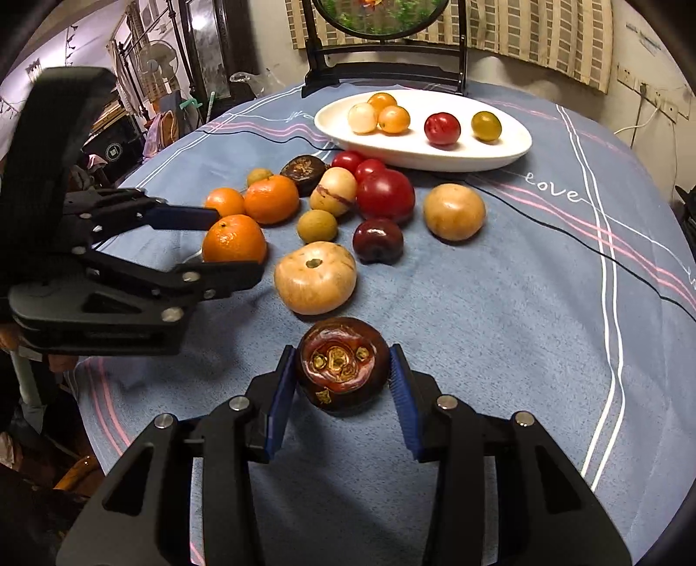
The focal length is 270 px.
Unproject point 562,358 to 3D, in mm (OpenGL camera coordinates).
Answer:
(121, -41, -108)

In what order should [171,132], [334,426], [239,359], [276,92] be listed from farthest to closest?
[171,132], [276,92], [239,359], [334,426]

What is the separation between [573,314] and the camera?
0.122 meters

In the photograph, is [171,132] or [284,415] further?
[171,132]

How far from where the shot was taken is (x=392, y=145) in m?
0.257

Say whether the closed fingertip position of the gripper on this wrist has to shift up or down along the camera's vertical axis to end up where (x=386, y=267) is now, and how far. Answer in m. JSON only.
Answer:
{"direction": "up", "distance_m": 0.047}

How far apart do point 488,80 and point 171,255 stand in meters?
1.210

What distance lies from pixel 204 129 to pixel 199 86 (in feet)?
5.181

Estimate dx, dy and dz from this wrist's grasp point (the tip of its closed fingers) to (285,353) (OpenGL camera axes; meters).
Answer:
(-0.026, 0.007, 0.020)

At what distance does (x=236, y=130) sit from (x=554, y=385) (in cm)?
51.1

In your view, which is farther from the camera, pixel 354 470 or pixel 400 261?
pixel 400 261

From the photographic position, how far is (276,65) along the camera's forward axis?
1.172 m

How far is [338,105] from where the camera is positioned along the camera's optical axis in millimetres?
305

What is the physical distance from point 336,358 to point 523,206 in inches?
7.85

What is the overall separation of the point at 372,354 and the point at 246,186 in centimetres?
22.2

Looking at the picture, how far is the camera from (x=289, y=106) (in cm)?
44.6

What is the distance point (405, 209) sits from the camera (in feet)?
0.563

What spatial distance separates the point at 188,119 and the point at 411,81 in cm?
176.6

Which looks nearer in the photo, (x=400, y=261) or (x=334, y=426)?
(x=334, y=426)

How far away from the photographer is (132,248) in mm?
225

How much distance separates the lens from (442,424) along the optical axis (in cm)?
6.8

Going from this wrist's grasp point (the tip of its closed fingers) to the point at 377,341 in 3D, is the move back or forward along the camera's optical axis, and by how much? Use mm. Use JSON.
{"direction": "back", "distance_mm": 18}

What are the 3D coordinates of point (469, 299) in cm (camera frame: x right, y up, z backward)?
(7.2, -0.9, -14.2)

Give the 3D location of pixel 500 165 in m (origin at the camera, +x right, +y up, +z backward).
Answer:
(0.138, 0.106, -0.192)

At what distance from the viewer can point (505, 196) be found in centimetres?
19.4

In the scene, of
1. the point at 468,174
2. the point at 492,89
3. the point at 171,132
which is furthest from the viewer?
the point at 171,132

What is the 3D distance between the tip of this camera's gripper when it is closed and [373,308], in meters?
0.034
